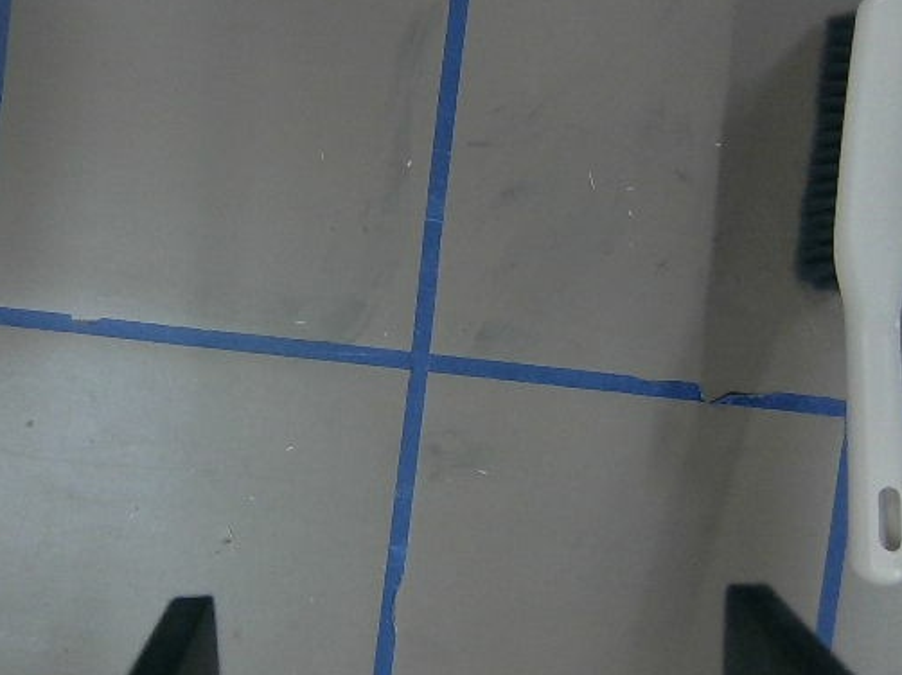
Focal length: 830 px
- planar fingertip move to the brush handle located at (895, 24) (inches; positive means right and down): [8.6, -6.6]
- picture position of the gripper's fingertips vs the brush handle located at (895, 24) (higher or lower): lower
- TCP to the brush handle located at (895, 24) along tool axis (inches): 9.9
